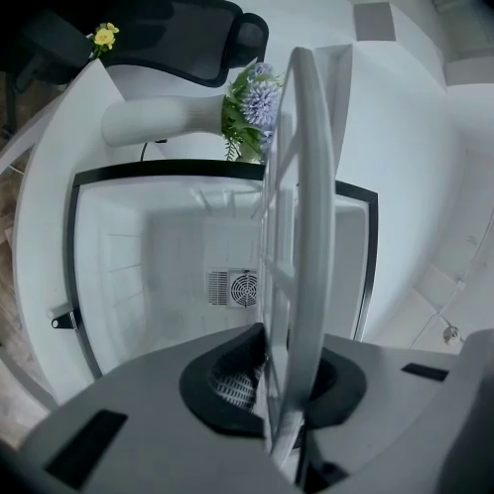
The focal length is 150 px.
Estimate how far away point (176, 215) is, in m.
0.303
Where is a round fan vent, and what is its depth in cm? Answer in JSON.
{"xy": [243, 289], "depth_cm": 36.0}
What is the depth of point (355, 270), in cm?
19.7
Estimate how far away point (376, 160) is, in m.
0.604
